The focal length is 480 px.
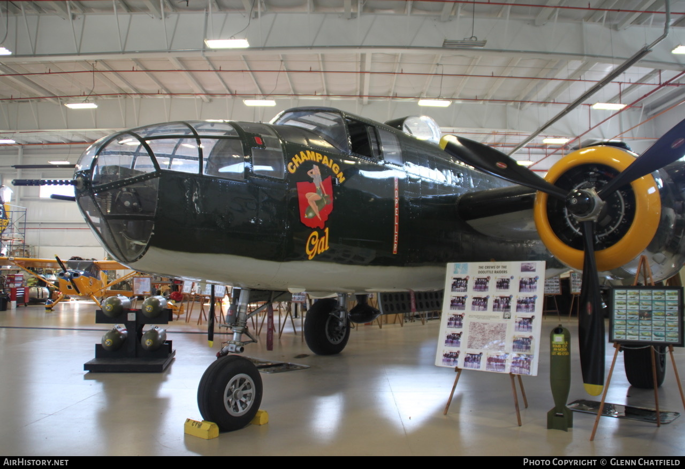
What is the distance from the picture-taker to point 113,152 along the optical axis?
4023 millimetres

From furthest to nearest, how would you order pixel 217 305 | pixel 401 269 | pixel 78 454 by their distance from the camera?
1. pixel 217 305
2. pixel 401 269
3. pixel 78 454

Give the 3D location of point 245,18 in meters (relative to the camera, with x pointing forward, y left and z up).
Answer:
(13.43, 2.69, 6.00)

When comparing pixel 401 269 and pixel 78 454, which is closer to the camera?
pixel 78 454

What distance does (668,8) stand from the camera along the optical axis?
1066cm

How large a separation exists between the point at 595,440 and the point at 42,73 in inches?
815

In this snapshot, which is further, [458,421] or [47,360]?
[47,360]

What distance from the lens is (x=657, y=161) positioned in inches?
165

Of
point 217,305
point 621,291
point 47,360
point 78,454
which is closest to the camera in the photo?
point 78,454

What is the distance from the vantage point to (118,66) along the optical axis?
18.3 metres

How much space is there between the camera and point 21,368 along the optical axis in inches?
294

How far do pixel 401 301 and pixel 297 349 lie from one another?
275 centimetres

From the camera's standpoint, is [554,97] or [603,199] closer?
[603,199]

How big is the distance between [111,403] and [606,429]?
507cm

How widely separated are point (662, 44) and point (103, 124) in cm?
2111

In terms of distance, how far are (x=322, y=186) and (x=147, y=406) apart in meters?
3.06

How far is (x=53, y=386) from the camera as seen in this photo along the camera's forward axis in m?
6.22

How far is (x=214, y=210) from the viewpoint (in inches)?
163

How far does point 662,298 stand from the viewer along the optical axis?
4.25 meters

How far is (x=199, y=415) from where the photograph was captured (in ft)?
16.0

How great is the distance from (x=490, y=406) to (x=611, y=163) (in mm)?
2778

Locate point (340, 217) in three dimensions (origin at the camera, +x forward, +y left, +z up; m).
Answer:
(4.93, 0.02, 0.17)

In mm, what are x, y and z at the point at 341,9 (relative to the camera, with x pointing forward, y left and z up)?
(13797, 23, 6435)
